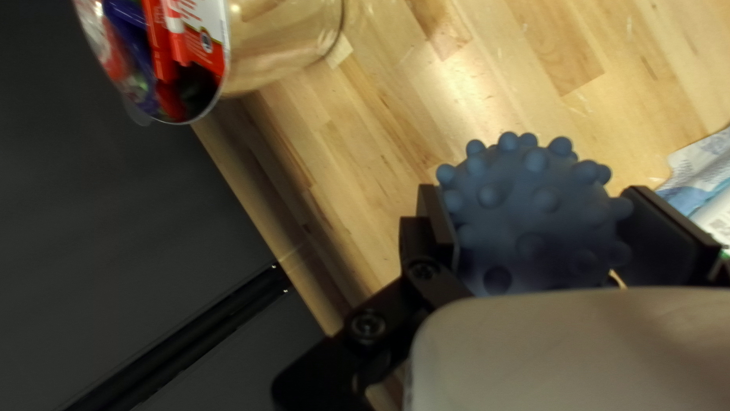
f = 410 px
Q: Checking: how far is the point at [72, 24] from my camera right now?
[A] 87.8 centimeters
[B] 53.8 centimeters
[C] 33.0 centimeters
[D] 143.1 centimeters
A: B
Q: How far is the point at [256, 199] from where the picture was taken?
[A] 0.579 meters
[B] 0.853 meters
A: A
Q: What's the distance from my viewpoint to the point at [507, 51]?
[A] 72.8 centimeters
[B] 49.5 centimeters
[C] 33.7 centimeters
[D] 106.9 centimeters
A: C
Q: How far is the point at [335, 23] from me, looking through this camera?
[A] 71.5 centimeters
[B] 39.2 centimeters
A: B
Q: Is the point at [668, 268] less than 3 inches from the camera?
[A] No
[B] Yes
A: A
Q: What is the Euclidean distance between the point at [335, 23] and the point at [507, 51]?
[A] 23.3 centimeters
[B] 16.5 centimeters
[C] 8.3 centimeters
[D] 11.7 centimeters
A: B
